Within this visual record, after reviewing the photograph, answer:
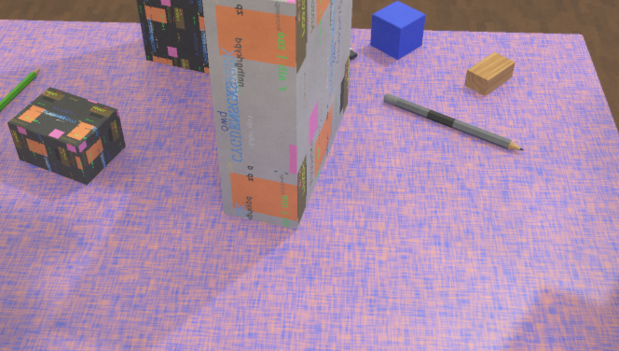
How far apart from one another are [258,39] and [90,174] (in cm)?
23.5

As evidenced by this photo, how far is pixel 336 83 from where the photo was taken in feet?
2.216

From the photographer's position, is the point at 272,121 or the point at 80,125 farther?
the point at 80,125

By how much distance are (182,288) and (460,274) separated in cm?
21.3

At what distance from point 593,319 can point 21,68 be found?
23.32 inches

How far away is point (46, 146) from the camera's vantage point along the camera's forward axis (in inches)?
26.05

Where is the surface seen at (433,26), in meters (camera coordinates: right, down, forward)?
(0.386, -0.462, 2.442)

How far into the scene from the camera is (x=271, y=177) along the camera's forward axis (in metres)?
0.603

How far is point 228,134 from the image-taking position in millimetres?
585

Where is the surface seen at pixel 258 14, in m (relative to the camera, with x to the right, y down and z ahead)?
(-0.033, -0.104, 0.506)

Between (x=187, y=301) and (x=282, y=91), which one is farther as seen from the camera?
(x=187, y=301)

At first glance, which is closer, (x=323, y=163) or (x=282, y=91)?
(x=282, y=91)

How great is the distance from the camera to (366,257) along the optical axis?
61.4 centimetres

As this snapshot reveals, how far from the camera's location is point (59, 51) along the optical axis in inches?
32.38

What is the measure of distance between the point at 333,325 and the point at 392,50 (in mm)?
346

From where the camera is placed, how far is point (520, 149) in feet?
2.302

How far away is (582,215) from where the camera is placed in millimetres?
649
